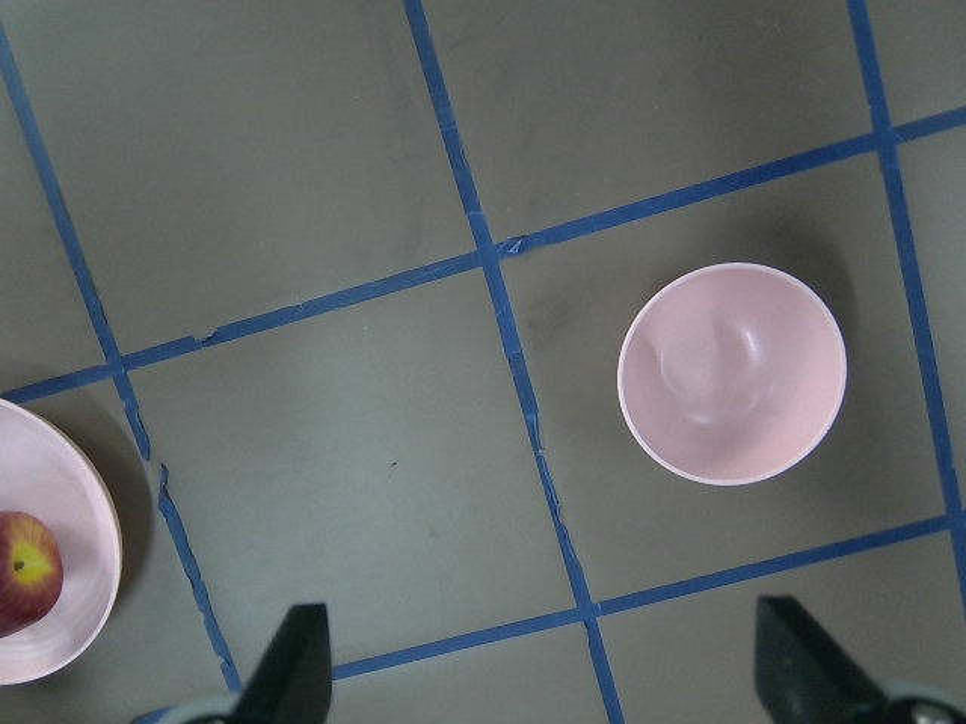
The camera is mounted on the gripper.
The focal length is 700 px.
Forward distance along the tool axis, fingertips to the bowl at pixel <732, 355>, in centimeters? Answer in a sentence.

The remaining forward travel before the fingers are even with the bowl at pixel <732, 355> is 26.0 centimeters.

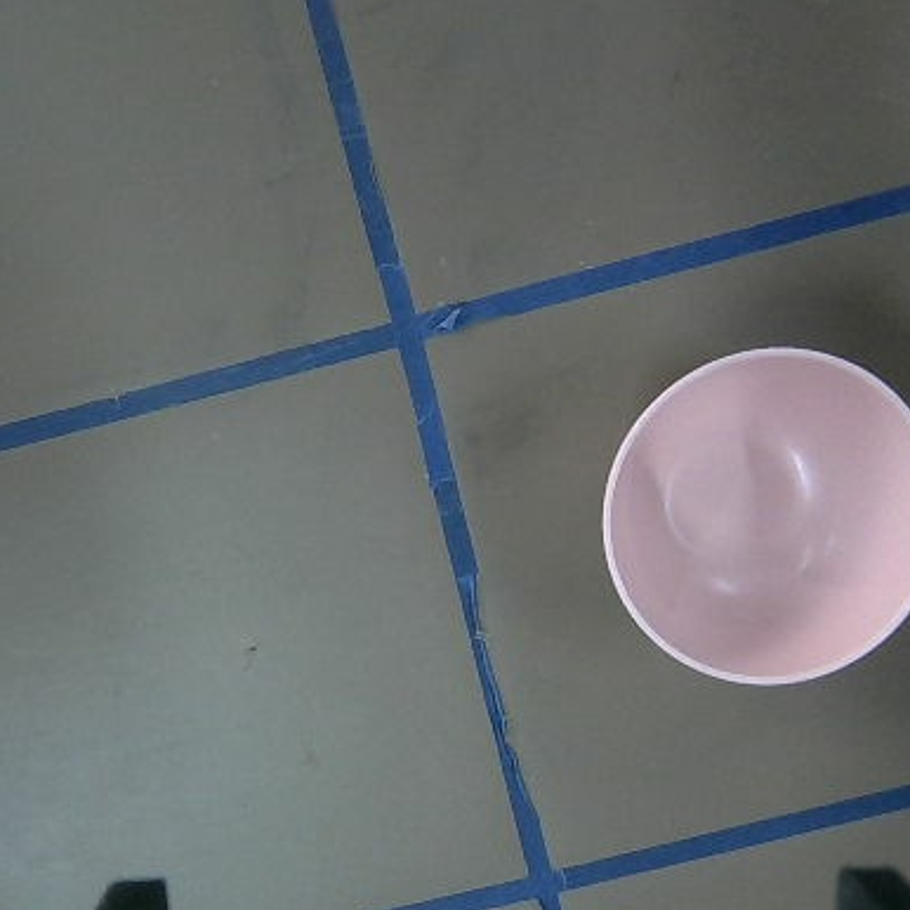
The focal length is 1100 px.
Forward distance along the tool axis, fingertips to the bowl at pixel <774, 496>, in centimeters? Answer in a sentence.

The remaining forward travel before the fingers are even with the bowl at pixel <774, 496> is 27.5 centimeters.

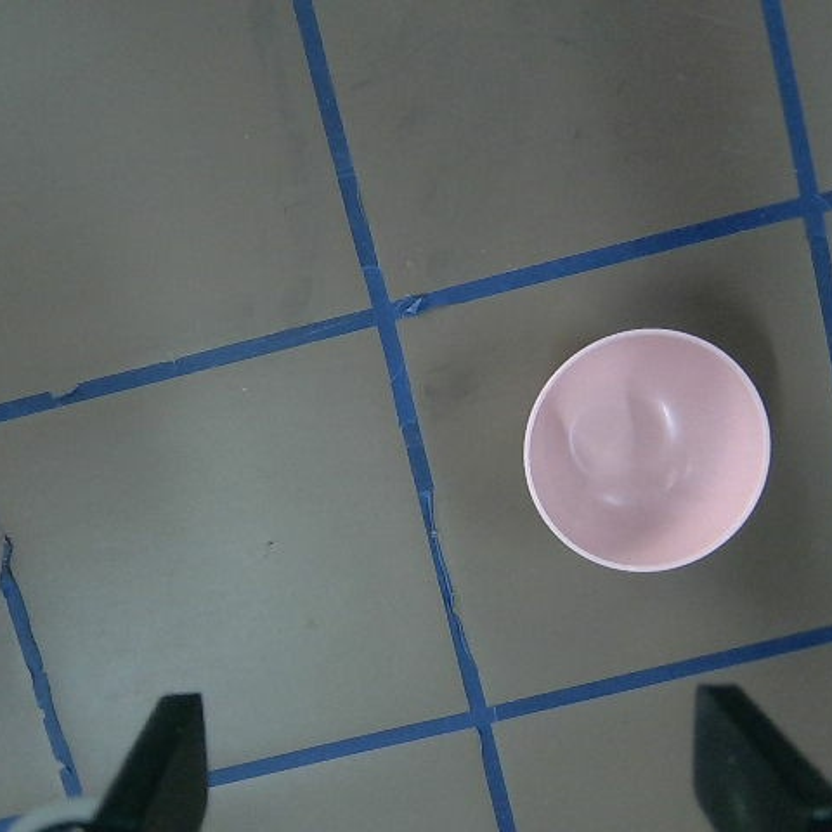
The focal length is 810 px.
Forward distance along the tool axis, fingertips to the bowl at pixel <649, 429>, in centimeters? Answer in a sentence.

The remaining forward travel before the fingers are even with the bowl at pixel <649, 429> is 28.1 centimeters.

